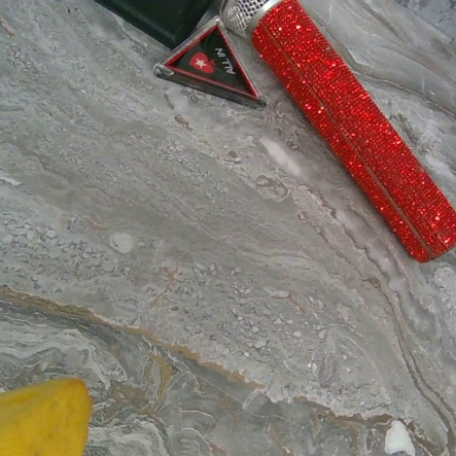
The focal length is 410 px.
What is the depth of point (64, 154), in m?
0.190
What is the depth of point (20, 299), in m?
0.160
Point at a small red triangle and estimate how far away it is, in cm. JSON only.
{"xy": [204, 64], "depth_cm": 24.3}
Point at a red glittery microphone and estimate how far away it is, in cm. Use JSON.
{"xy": [284, 35], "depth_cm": 24.4}
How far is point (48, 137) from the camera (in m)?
0.189
